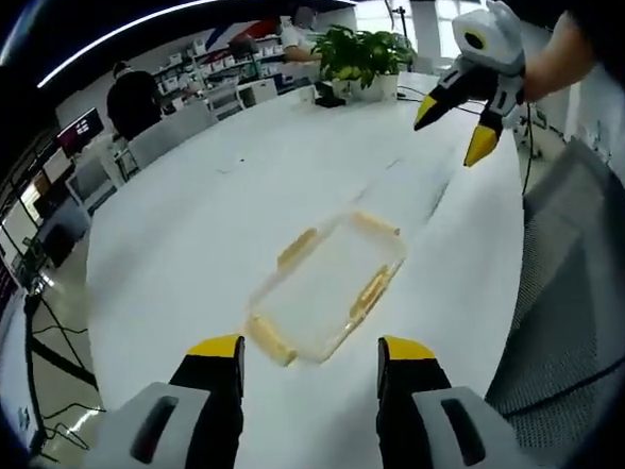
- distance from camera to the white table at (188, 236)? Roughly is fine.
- 34 cm.
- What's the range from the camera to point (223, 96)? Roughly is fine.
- 248 cm.
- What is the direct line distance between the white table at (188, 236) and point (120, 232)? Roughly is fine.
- 30 cm.
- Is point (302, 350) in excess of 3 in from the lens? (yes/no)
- Yes.
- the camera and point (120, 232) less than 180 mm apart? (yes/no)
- No.
